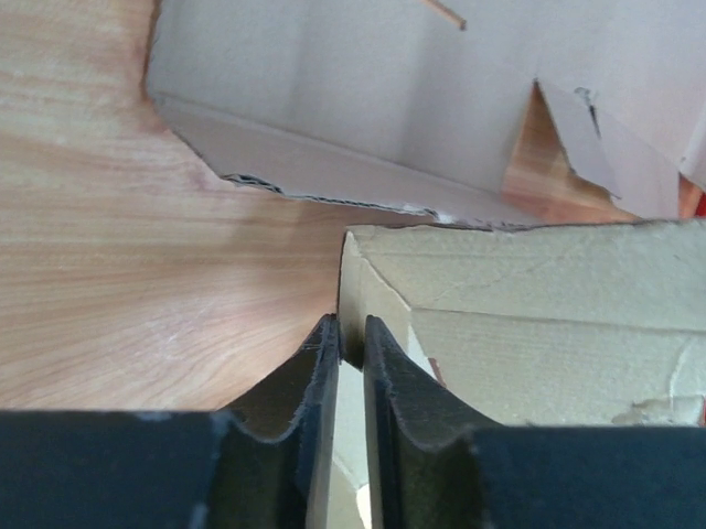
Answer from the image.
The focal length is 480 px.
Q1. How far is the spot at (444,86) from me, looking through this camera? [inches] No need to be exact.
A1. 8 inches

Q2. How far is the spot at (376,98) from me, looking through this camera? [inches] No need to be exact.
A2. 7 inches

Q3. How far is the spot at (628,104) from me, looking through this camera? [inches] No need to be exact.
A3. 12 inches

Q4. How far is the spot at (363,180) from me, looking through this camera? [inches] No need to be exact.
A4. 6 inches

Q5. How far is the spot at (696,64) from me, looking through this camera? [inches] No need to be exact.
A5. 14 inches

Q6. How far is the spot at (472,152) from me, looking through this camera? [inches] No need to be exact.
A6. 9 inches

